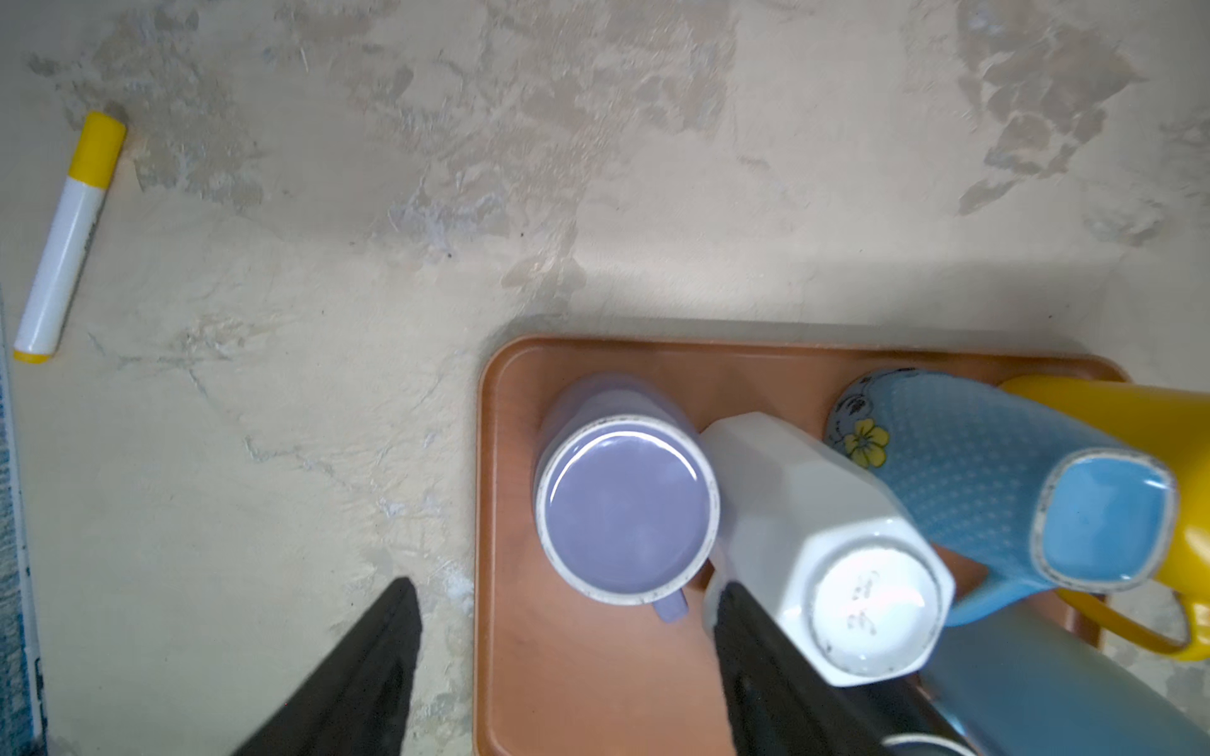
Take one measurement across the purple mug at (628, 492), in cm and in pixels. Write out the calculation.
Real size ≈ 7.6 cm
Opposite edges: (537, 464), (718, 520)
Apparent size = sqrt((718 - 537)^2 + (520 - 464)^2) = 189 px
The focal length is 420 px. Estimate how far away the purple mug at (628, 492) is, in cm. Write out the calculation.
Depth = focal length * real size / apparent size = 420 * 7.6 / 189 = 16.9 cm
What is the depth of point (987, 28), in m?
0.236
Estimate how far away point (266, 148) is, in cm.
24.3
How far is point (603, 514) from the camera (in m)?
0.171
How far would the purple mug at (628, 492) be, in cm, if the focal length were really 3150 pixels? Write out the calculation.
Depth = focal length * real size / apparent size = 3150 * 7.6 / 189 = 126.7 cm
